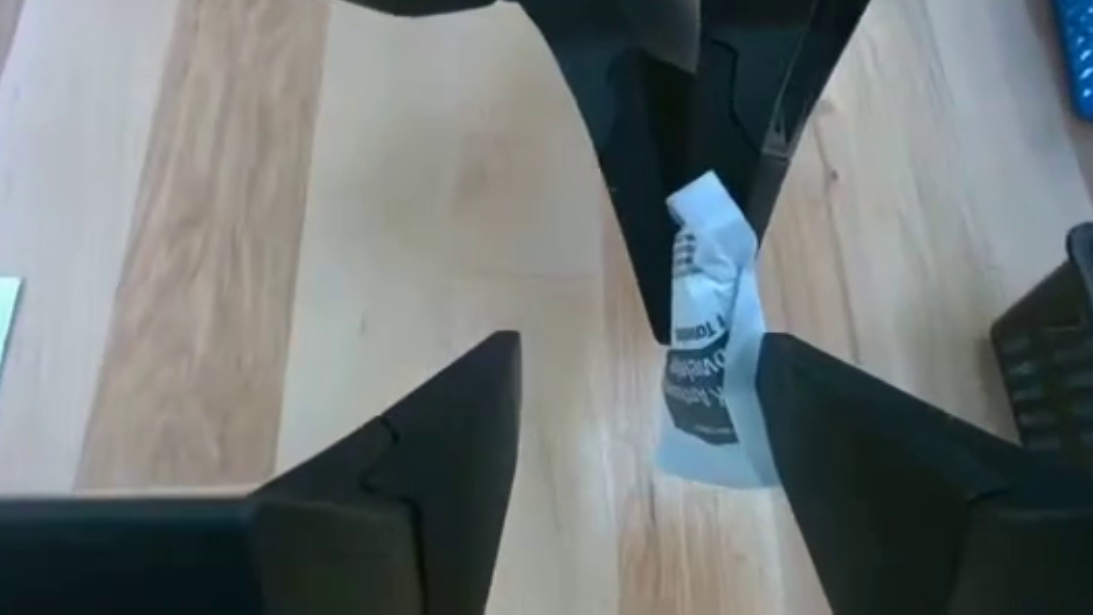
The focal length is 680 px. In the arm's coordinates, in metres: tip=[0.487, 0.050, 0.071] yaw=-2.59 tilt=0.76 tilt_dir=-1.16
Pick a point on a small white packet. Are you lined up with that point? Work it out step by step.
Small white packet: pixel (713, 366)
Spot straight below the gripper: (577, 422)
Error right in the picture ≈ 0.013 m
Error up in the picture ≈ -0.001 m
Picture right, in the arm's axes = (cos(yaw), sin(yaw)) = (cos(-2.59), sin(-2.59)) = (-0.852, -0.524)
Picture up, in the arm's axes = (-sin(yaw), cos(yaw)) = (0.524, -0.852)
Move = error right × picture right + error up × picture up = 0.013 × (-0.852, -0.524) + (-0.001) × (0.524, -0.852) = (-0.012, -0.006) m
Target = tip + move = (0.487, 0.050) + (-0.012, -0.006) = (0.475, 0.044) m
Distance to move = √((-0.012)² + (-0.006)²) = 0.013 m
Lined up (within 0.02 m)? 0.013 < 0.02, so yes
